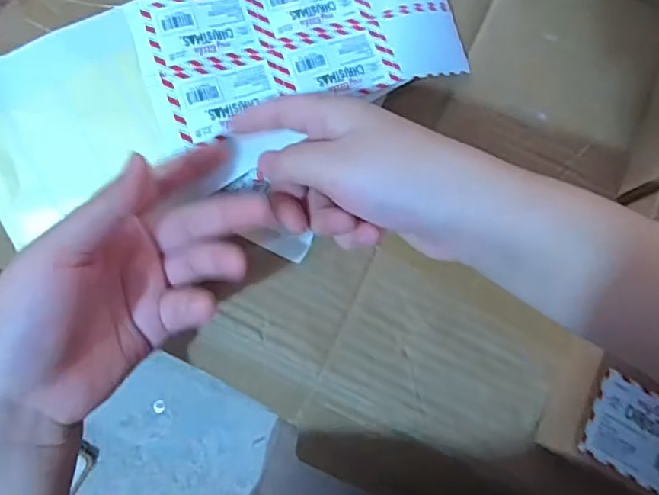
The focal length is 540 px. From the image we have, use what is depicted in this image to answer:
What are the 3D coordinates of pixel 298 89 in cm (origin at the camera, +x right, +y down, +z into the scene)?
(-1.9, -9.9, 33.3)

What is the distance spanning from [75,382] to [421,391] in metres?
0.18

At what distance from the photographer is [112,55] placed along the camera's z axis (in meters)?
0.34

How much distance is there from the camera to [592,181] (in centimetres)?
35.3

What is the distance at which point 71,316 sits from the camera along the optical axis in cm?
25.2

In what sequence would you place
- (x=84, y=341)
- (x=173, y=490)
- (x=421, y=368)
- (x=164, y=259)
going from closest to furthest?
(x=84, y=341), (x=164, y=259), (x=421, y=368), (x=173, y=490)

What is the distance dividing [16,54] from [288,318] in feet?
0.75

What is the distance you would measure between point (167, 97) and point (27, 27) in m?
0.12

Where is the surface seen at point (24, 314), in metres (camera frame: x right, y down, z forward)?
(-0.127, 0.026, 0.243)

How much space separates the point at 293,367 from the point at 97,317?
0.11 metres

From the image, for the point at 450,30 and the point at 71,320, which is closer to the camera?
the point at 71,320

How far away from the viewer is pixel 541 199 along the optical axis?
0.725 ft

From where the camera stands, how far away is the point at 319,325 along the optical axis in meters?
0.33

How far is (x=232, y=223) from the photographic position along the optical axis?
279 millimetres

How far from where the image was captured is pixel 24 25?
14.02 inches

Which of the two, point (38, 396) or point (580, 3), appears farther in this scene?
point (580, 3)

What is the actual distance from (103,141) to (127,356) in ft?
0.44

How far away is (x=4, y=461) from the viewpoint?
25.7 centimetres

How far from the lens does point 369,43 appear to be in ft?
1.11

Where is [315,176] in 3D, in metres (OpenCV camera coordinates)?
(-0.006, -0.034, 0.250)

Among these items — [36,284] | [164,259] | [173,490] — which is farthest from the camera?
[173,490]

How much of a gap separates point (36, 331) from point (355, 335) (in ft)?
0.54

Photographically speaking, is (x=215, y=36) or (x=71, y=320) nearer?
(x=71, y=320)
